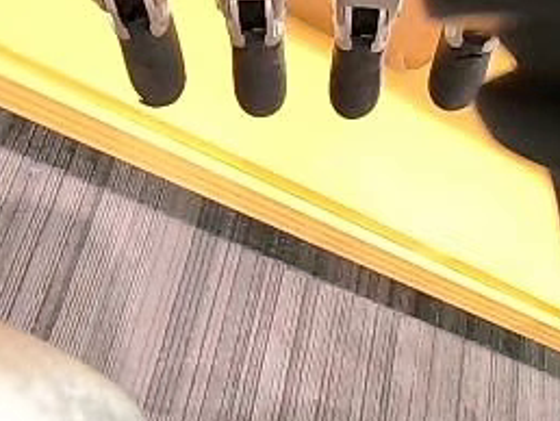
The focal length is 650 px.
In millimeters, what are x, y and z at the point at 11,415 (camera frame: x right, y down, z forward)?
(-43, 33, 110)

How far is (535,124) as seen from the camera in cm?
6.8

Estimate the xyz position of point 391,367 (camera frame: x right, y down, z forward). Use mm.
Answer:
(116, 163, 669)

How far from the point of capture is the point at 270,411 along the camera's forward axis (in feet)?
1.960

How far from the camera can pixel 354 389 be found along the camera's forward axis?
642 millimetres

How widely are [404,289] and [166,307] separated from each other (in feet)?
0.865

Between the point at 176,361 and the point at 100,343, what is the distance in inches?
2.59

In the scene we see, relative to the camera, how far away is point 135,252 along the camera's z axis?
1.900 feet

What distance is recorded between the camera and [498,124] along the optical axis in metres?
0.074

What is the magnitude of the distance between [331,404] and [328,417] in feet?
0.040

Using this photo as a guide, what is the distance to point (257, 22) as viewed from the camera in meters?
0.158

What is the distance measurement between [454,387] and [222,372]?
0.884 ft

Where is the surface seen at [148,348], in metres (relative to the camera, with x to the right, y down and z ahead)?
(-0.110, 0.117, 0.563)

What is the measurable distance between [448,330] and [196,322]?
0.958 feet

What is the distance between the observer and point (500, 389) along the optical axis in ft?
2.385

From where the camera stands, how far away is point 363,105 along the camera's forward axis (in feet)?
0.599

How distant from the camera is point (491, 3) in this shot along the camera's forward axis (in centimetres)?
6.7
